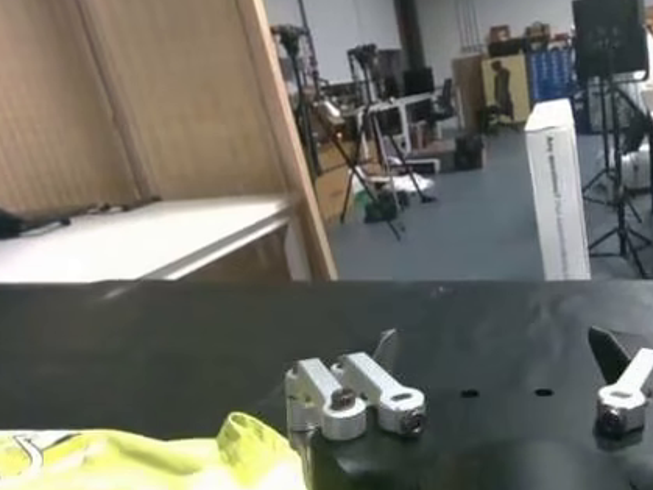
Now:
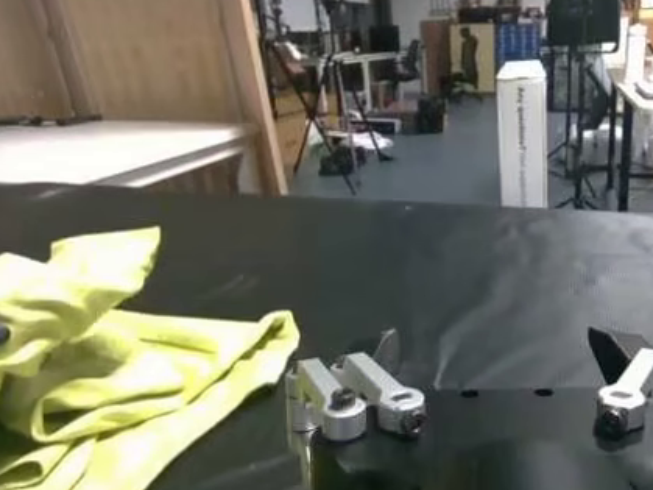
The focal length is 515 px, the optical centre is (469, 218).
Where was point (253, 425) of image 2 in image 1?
out of view
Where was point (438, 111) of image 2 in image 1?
[475, 148]
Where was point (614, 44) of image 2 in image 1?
[644, 72]
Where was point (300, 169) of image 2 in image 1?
[346, 218]
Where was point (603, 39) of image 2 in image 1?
[633, 68]
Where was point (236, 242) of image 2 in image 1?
[279, 341]
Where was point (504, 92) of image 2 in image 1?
[533, 143]
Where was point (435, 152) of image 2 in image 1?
[476, 189]
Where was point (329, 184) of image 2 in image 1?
[375, 231]
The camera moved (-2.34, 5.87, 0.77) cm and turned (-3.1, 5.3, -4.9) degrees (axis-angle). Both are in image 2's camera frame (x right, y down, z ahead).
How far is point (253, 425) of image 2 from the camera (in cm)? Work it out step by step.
Same point in image 1: out of view, so can't triangulate
Estimated depth: about 28.5 cm
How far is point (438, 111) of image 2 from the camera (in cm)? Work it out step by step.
Same point in image 1: (475, 148)
Lens distortion: small
Corrected for the turn = (475, 148) rotated by (3.1, -5.3, 4.9) degrees = (434, 118)
Shift in y = 118 - 111 = 7 px, too small to triangulate
Estimated depth: about 520.3 cm
